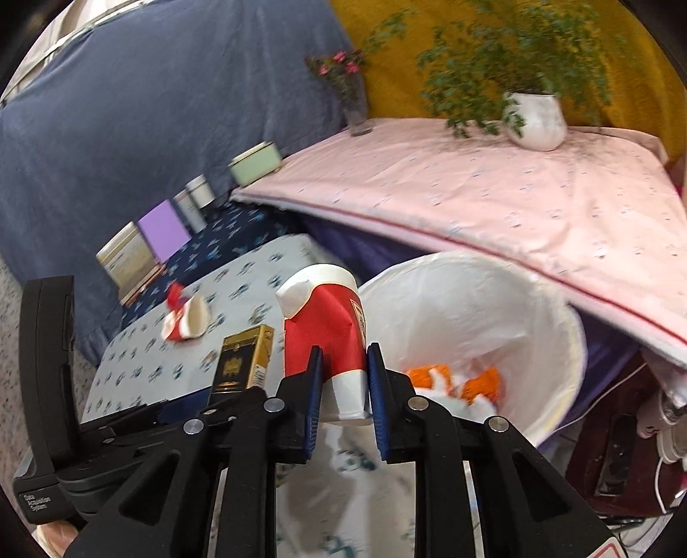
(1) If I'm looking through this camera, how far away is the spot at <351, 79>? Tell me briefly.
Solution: About 84.1 cm from the camera.
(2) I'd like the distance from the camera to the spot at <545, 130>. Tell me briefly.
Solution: About 36.6 cm from the camera.
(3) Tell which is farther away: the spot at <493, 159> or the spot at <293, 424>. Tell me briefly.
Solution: Farther: the spot at <493, 159>
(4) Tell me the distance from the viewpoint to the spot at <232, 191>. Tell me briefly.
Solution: 101.5 cm, roughly.
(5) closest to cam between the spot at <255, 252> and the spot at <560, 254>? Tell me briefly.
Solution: That would be the spot at <560, 254>.
